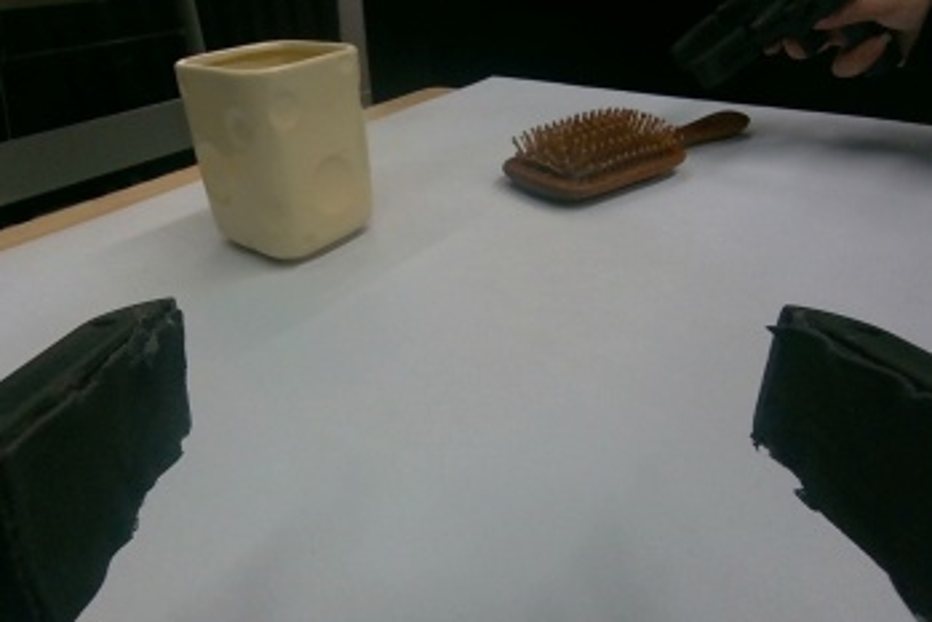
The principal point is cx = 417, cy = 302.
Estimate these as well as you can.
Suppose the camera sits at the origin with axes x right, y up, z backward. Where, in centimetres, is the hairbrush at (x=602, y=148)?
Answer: (13.1, 10.9, -40.7)
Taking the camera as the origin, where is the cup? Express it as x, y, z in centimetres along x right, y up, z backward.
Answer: (-7.1, 10.5, -28.9)
